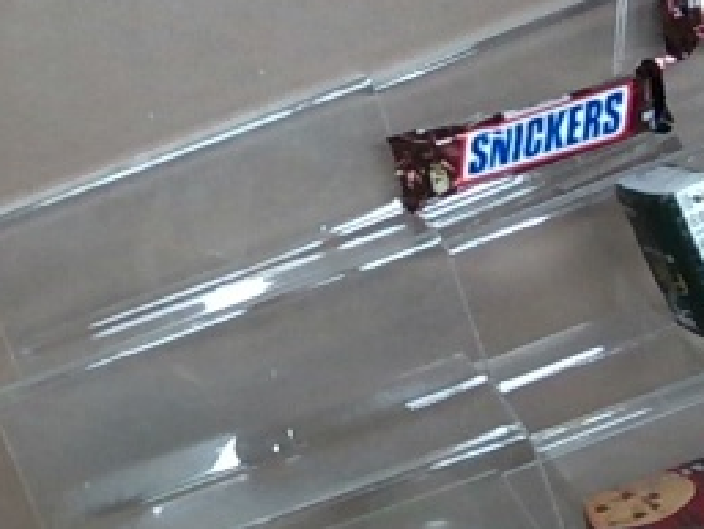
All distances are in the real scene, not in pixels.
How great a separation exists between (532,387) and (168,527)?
20.8 cm

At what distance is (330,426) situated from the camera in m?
0.536

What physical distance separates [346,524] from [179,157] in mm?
204

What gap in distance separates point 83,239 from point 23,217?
1.33 inches

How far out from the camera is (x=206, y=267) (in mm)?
570

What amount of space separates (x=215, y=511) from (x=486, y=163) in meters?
0.216

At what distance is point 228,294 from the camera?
22.31 inches

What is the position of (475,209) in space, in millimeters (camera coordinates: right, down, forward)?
(63, -29, 577)

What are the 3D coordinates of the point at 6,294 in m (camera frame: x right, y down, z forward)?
(-0.183, 0.016, 0.563)

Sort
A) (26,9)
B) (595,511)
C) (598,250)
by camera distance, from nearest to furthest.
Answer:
(595,511)
(26,9)
(598,250)

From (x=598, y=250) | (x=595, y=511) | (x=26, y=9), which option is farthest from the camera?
(x=598, y=250)

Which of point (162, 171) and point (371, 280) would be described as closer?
point (371, 280)

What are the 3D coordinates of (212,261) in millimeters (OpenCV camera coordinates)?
(-74, -2, 571)

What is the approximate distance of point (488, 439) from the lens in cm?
48.5

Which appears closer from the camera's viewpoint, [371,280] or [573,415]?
[371,280]

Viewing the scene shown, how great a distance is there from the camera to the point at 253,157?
1.850 ft

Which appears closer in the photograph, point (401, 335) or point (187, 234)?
point (401, 335)

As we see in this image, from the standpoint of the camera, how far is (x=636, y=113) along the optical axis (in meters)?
0.526

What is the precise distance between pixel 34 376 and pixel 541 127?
0.277 metres

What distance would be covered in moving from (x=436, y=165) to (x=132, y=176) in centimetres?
15.8

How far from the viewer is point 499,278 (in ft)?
1.941

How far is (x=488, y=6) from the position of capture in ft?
1.868

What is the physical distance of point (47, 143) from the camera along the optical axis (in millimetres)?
555
